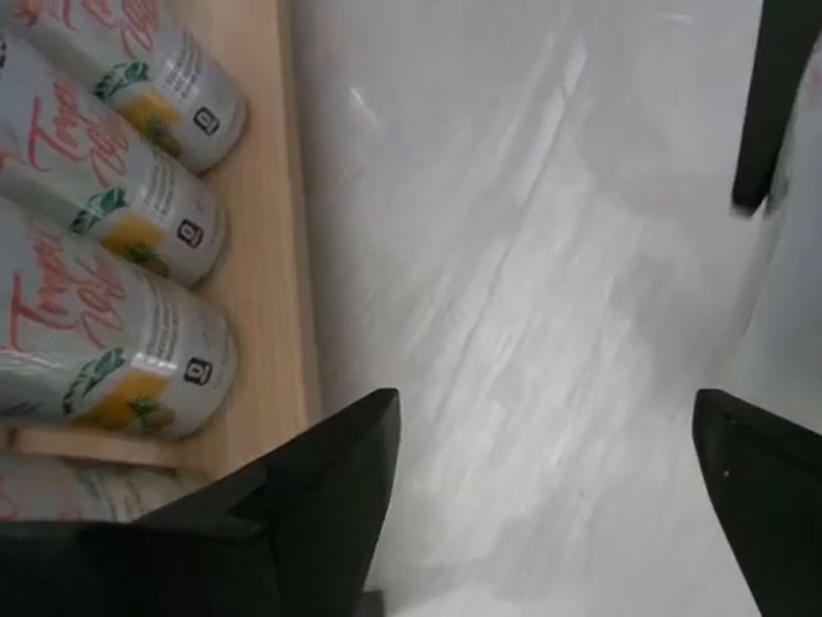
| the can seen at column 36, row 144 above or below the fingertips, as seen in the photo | above |
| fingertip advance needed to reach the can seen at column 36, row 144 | 6.1 cm |
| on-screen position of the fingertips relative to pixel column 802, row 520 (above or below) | above |
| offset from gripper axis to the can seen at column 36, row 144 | 13.6 cm left and 4.7 cm up |
